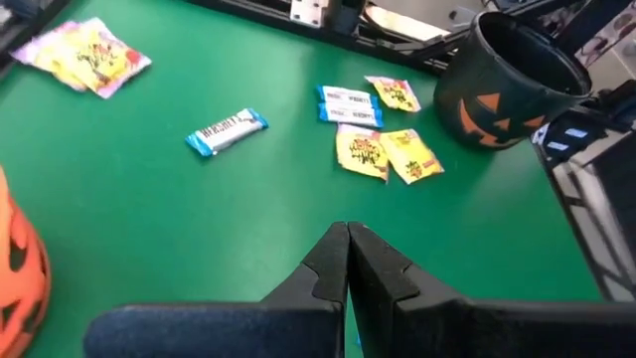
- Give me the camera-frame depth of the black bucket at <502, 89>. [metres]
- 0.382 metres
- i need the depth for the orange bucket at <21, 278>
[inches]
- 6.9 inches
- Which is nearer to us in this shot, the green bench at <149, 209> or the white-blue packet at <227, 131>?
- the green bench
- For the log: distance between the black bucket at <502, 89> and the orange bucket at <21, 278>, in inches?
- 18.3 inches
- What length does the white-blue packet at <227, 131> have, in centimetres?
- 9.0 centimetres
